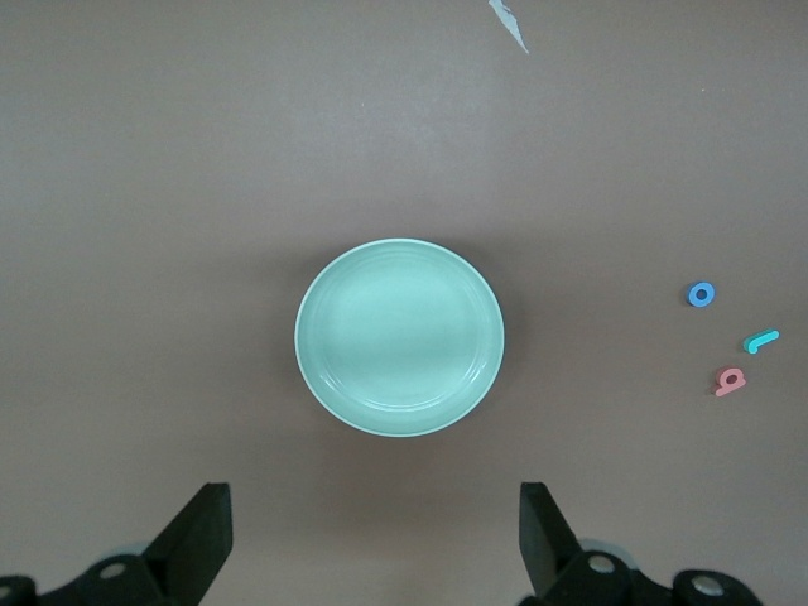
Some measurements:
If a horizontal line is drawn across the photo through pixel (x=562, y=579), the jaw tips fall above it.
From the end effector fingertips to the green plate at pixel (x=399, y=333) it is 32.0 centimeters.
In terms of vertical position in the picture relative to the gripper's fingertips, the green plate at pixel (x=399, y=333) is further up.
